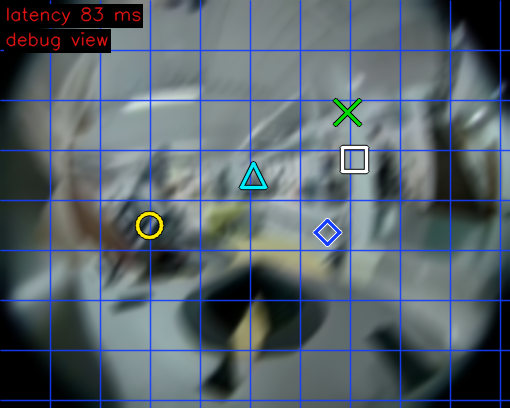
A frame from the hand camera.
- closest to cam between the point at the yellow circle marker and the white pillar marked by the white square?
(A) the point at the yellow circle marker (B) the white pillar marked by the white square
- A
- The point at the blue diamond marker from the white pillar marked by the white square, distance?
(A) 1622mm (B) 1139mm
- B
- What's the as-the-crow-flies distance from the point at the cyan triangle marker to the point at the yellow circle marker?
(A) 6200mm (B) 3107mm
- A
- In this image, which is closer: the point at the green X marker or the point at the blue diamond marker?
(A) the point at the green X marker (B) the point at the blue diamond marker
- A
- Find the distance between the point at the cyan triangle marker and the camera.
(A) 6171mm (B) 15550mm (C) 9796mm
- A
